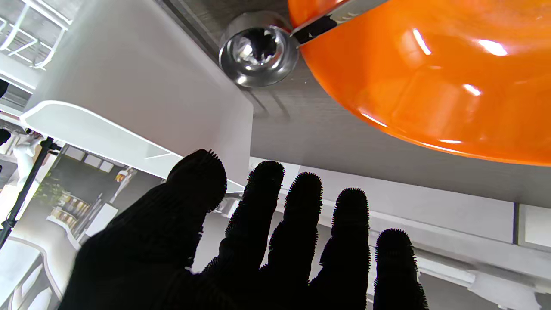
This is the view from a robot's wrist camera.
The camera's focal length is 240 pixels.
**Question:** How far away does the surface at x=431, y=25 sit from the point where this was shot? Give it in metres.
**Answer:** 0.111 metres

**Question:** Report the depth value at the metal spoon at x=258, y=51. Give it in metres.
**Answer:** 0.095 metres

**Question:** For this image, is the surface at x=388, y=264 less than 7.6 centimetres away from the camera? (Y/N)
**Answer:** N

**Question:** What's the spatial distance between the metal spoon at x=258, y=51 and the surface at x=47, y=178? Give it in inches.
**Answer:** 43.7 inches

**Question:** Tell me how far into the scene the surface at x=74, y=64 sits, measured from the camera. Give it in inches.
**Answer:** 4.3 inches

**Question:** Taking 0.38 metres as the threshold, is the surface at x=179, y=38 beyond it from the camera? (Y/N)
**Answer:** N

